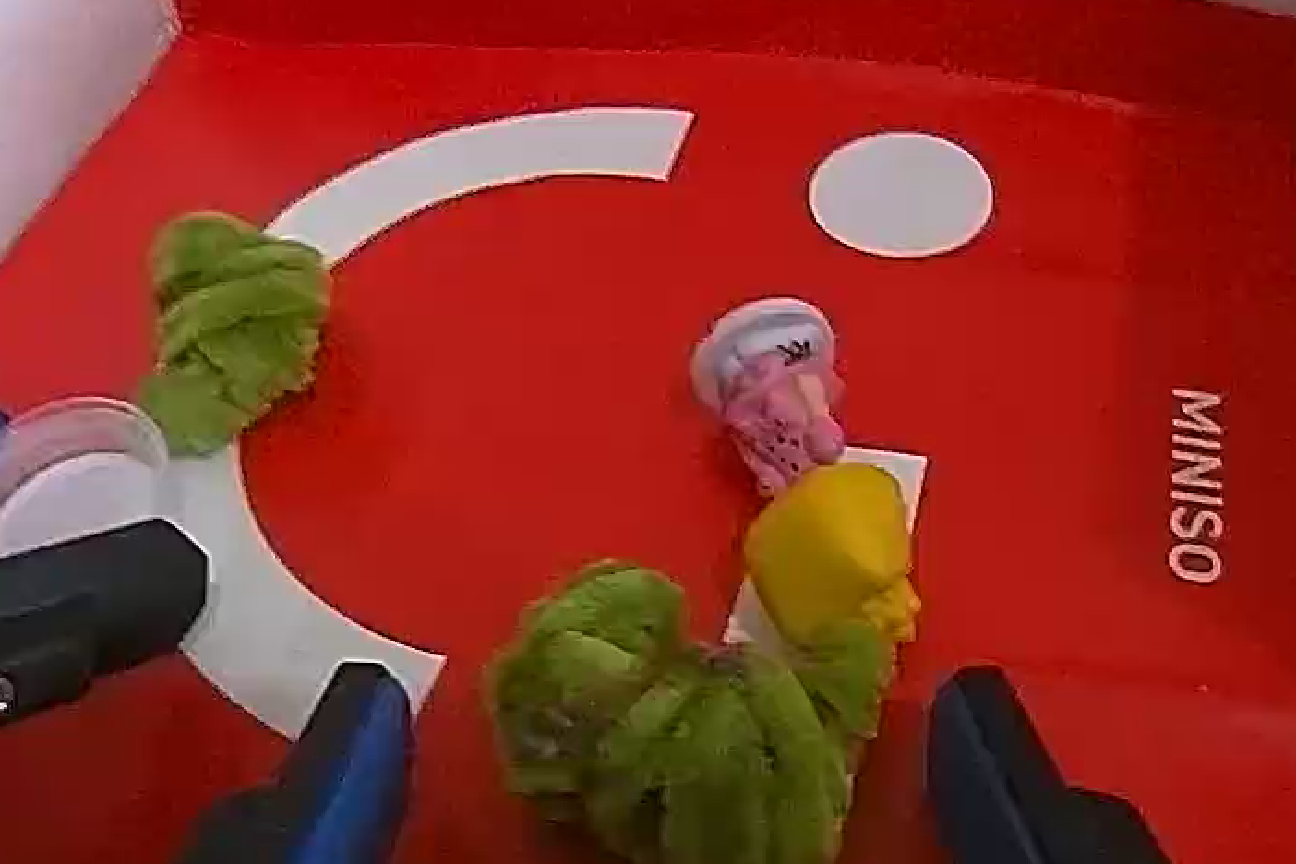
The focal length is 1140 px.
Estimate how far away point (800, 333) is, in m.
0.158
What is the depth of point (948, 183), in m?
0.197
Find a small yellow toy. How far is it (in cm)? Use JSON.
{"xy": [829, 551], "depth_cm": 13.2}
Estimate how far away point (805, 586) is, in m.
0.133
